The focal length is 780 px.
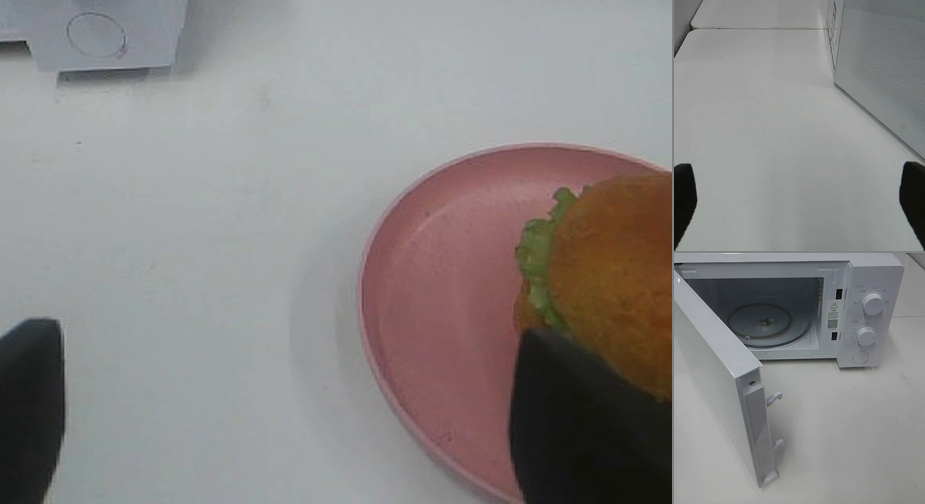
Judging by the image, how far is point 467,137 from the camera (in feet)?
1.56

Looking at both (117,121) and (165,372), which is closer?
(165,372)

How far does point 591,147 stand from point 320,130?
6.21 inches

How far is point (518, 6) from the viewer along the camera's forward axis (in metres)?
0.55

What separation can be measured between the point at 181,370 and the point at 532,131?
251mm

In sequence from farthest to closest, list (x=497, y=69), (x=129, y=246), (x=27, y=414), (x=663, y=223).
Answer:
(x=497, y=69)
(x=129, y=246)
(x=663, y=223)
(x=27, y=414)

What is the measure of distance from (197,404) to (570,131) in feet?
0.89

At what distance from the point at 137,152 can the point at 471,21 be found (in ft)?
0.81

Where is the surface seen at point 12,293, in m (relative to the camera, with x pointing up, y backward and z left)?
(-0.022, -0.422, 0.175)

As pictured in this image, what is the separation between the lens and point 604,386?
105 mm

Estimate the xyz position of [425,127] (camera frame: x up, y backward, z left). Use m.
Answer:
(0.077, -0.482, -0.055)

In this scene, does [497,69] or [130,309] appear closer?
[130,309]

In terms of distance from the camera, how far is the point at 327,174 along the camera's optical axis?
0.46m

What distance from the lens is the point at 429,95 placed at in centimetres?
49.9

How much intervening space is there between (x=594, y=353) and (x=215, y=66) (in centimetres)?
45.3

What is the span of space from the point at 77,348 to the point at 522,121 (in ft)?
0.95

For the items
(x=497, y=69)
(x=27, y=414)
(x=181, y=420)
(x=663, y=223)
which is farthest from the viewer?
(x=497, y=69)

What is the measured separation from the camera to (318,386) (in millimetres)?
385

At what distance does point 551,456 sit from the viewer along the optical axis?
12.2 cm

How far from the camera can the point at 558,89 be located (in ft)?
1.63

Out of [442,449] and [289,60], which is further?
[289,60]

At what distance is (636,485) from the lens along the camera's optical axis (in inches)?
3.81

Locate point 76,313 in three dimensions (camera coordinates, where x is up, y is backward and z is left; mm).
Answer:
(-32, -413, 137)
